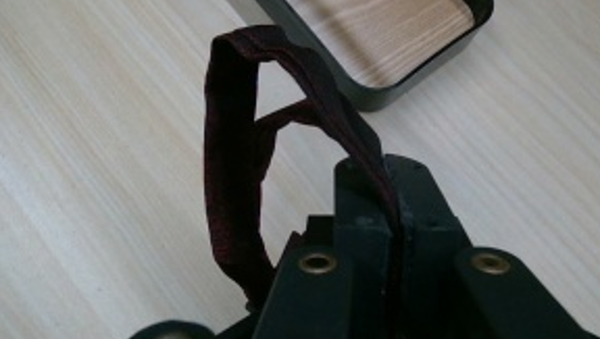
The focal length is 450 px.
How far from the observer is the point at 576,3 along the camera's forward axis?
0.274 m

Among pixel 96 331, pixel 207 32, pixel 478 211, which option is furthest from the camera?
pixel 207 32

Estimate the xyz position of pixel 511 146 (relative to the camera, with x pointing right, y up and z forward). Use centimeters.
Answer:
(12.0, 1.3, 24.7)

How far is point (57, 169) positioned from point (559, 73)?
285mm

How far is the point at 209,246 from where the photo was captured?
228 mm

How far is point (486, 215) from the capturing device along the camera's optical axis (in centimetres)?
23.7

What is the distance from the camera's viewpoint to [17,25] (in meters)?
0.257

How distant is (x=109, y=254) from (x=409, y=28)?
19.9 centimetres

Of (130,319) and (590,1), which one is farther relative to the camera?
(590,1)

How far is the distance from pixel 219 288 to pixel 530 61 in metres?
0.220

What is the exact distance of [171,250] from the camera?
8.92 inches

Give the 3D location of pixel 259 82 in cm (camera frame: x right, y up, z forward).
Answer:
(-2.2, 4.8, 25.3)

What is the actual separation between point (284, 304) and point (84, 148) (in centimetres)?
20.7

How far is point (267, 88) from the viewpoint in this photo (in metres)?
0.252

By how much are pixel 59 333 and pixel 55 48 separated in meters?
0.148

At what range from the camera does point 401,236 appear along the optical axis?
3.21 inches

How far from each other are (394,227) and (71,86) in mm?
223

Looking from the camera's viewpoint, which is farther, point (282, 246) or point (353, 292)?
point (282, 246)

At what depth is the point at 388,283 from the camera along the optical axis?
0.083 m

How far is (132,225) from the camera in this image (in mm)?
229

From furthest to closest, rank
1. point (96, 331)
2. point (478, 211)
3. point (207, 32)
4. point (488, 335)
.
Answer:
1. point (207, 32)
2. point (478, 211)
3. point (96, 331)
4. point (488, 335)

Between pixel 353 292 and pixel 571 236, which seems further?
pixel 571 236

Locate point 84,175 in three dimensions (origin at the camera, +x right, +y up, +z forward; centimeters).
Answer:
(-10.8, -0.3, 23.5)
